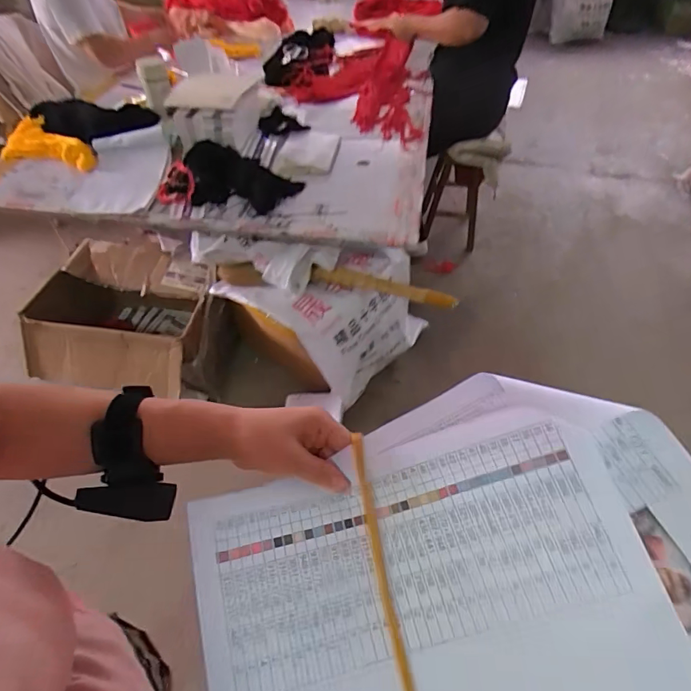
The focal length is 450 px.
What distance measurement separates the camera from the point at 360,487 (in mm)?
353

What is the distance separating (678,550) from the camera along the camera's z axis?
283 millimetres

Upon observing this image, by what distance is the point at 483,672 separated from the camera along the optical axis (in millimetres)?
289

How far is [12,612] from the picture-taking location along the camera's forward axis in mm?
259

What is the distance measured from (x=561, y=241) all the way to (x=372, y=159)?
1.13 m

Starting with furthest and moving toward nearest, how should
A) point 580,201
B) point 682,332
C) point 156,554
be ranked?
point 580,201 > point 682,332 > point 156,554

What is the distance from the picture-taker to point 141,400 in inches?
14.01

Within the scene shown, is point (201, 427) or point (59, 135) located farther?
point (59, 135)

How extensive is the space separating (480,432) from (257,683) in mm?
223

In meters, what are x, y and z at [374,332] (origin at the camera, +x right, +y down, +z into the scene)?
(0.088, -0.040, 1.347)

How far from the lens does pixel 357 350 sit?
1.31m

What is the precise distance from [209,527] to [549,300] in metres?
1.81

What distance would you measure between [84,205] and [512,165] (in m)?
2.04

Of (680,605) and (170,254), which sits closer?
(680,605)

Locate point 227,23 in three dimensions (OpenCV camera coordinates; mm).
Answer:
(-548, -1496, 2088)

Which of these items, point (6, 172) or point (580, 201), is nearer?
point (6, 172)

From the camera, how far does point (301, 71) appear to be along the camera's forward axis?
5.400 feet

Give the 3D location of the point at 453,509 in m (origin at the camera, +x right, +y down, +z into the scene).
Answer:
(0.078, 0.118, 0.324)

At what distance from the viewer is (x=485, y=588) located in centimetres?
30.6

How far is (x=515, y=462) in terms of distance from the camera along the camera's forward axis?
12.19 inches

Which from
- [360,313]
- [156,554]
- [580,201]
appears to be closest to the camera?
[156,554]

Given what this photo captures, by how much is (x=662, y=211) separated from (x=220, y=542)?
2358 mm

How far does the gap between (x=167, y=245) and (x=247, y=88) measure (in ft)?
2.20
